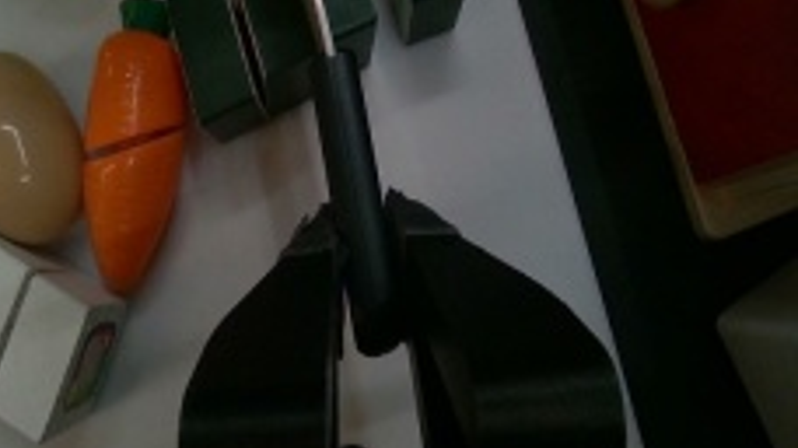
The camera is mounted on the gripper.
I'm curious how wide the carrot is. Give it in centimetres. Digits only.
3.3

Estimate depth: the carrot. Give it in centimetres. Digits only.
20.1

